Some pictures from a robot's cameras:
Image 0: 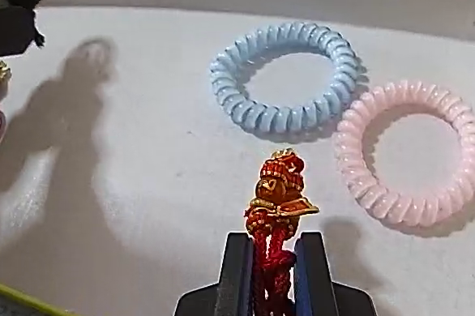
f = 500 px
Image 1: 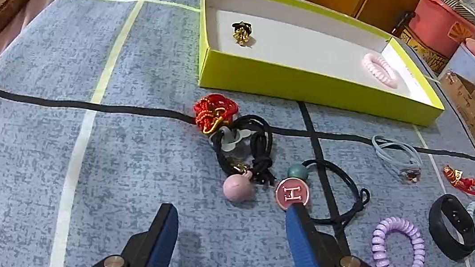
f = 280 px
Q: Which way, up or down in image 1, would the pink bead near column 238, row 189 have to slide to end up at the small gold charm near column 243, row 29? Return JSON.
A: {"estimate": "up"}
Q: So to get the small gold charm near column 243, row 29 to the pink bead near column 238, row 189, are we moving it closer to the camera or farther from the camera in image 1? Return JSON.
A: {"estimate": "closer"}
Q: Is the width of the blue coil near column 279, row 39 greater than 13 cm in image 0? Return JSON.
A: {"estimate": false}
